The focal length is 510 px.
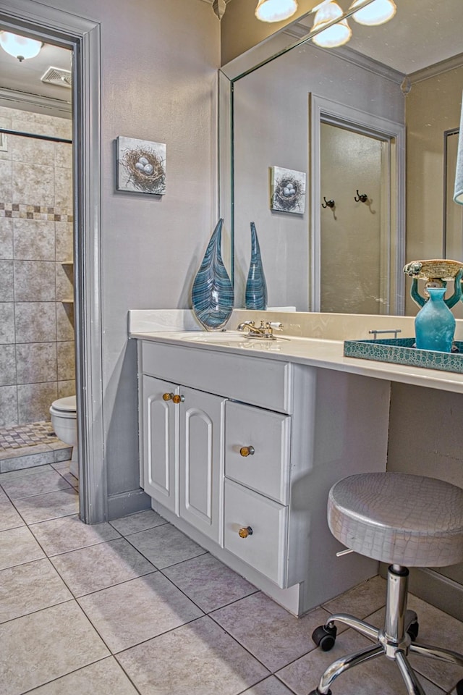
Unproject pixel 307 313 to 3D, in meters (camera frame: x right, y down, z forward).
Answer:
(0.31, -0.14, 2.11)

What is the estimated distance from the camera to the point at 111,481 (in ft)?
7.43

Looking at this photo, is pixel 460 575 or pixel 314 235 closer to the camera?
pixel 460 575

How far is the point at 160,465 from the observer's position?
6.94 ft

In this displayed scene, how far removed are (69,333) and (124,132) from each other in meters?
1.96

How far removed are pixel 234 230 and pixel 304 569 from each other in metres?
1.58

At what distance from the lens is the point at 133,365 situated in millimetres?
2295

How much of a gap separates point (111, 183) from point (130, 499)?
138cm

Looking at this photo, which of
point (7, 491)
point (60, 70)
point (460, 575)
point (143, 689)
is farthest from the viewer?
point (60, 70)

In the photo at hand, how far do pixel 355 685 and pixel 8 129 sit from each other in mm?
3517

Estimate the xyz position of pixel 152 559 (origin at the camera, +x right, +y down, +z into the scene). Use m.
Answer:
(-0.29, 0.79, 1.91)

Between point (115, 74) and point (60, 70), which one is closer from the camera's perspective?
point (115, 74)

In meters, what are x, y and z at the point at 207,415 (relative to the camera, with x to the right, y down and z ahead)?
(-0.08, 0.23, 1.78)

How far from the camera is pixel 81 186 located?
2100 mm

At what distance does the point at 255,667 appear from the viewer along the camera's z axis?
53.1 inches

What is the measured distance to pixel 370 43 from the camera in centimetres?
177

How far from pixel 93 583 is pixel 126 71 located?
6.61ft

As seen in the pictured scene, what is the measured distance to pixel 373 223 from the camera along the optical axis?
179cm

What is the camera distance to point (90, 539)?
206 centimetres

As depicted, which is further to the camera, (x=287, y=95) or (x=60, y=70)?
(x=60, y=70)

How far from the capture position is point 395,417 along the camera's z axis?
1.71 metres

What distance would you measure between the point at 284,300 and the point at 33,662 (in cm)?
157

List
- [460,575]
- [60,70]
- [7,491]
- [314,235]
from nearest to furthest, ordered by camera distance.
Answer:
[460,575] → [314,235] → [7,491] → [60,70]
